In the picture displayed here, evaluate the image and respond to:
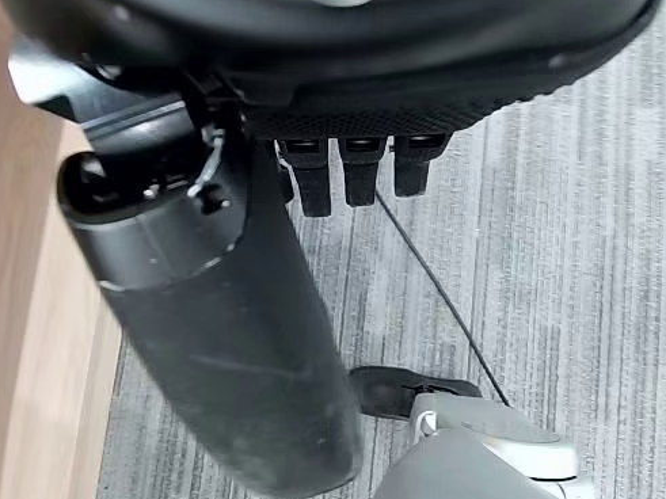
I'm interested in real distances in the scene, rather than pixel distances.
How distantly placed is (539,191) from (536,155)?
0.167 feet

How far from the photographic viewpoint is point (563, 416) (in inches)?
20.92

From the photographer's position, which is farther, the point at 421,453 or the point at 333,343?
the point at 421,453

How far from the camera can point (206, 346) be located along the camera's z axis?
6.5cm

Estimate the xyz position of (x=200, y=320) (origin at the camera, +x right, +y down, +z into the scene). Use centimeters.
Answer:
(-2.0, 1.1, 6.2)

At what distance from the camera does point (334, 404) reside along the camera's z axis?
0.095 metres

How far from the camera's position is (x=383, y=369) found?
0.551m

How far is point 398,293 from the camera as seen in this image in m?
0.565

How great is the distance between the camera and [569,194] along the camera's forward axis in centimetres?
55.5

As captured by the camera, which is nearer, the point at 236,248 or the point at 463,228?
the point at 236,248

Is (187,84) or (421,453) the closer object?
(187,84)

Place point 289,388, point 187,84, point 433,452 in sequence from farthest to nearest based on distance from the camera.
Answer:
point 433,452 > point 289,388 > point 187,84

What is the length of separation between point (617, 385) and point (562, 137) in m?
0.328

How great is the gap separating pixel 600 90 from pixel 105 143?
26.53 inches

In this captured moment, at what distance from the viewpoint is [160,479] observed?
0.575 meters

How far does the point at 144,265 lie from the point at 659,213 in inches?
26.12

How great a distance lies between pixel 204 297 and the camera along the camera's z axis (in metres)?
0.060

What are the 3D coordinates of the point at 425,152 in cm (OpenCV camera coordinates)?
(2.4, -2.5, 10.7)

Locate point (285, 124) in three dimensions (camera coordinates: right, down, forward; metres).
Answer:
(-0.008, -0.020, 0.064)

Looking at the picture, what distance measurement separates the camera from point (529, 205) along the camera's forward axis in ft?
1.832

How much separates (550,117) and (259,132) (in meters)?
0.610

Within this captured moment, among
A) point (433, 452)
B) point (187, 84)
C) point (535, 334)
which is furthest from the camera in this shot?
point (535, 334)

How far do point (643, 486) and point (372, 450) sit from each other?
0.329m
